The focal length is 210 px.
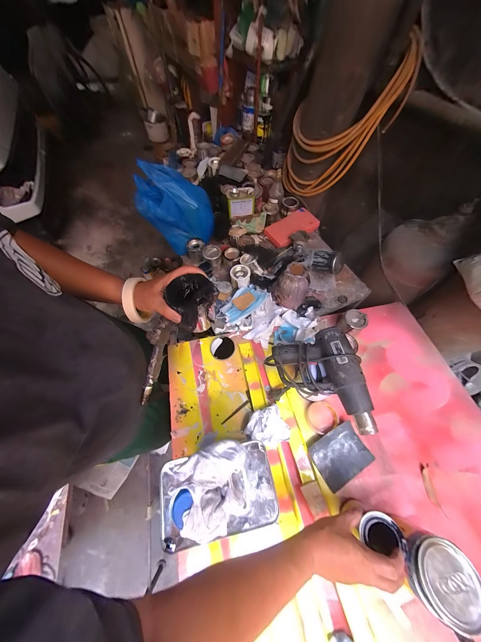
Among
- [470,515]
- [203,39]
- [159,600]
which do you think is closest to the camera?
[159,600]

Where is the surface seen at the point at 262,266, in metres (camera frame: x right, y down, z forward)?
(0.084, -0.206, 0.791)

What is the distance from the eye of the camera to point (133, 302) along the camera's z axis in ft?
1.239

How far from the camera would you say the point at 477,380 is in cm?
83.8

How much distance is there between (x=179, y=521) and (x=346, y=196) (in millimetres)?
1456

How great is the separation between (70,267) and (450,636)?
0.982 metres

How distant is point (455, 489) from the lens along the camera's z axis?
49.7 centimetres

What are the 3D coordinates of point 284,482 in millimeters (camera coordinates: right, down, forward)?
(105, 385, 498)

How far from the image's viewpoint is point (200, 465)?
0.302 metres

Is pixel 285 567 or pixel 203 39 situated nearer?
pixel 285 567

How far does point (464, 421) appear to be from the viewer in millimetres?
562

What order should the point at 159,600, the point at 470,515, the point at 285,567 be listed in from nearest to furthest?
1. the point at 159,600
2. the point at 285,567
3. the point at 470,515

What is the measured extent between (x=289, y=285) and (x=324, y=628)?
29.05 inches

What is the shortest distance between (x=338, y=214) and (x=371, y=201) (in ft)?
0.695

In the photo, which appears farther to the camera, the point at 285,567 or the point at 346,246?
the point at 346,246

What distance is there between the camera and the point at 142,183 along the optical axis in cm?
74.5

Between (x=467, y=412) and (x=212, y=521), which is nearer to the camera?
(x=212, y=521)

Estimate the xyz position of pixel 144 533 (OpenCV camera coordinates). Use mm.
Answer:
(-442, 981, 962)

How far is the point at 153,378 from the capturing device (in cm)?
43.0

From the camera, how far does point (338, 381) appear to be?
0.439 meters

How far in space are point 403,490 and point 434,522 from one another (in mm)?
69

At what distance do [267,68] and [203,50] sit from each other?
465 millimetres

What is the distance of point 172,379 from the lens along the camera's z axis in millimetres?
632
